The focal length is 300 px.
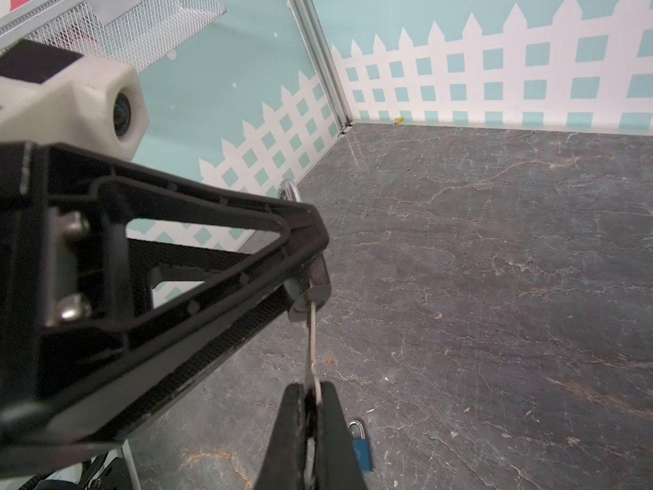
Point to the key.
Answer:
[312, 340]

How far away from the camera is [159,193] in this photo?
0.086m

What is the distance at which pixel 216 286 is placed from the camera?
8.2cm

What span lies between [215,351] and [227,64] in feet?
1.971

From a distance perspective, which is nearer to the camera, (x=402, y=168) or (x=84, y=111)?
(x=84, y=111)

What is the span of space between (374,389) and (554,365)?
171 mm

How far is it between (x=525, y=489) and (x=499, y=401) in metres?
0.061

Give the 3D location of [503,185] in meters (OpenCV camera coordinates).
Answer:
(0.251, -0.081, 0.441)

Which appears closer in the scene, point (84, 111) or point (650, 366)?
point (84, 111)

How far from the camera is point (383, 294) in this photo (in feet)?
1.346

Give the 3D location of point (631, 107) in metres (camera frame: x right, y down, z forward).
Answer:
(0.414, -0.176, 0.428)

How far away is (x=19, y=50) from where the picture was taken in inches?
4.40

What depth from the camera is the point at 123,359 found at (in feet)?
0.209

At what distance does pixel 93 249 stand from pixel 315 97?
0.731m

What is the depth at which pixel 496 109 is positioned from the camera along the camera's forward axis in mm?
540

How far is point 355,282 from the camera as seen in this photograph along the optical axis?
44.0cm

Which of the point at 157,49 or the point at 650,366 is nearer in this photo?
the point at 650,366

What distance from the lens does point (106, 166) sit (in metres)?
0.082
